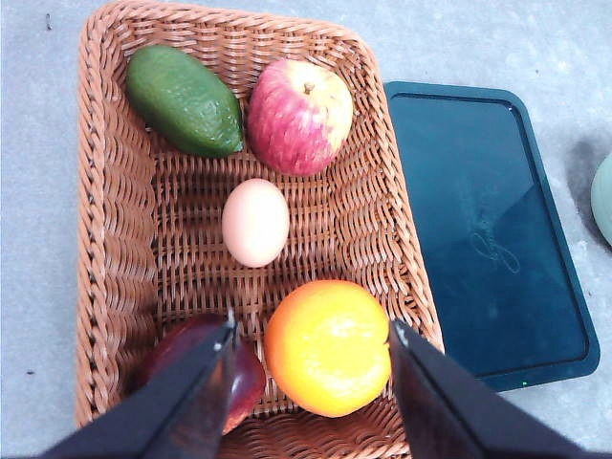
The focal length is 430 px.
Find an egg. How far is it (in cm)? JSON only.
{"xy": [255, 221], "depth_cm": 27.0}
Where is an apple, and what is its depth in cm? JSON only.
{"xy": [299, 116], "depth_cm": 27.0}
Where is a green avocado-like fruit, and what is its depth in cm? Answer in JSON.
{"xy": [185, 102], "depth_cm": 26.9}
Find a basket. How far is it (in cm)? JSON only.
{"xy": [116, 219], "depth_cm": 24.4}
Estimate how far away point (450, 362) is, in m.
0.10
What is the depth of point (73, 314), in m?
0.27
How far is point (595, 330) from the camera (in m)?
0.39
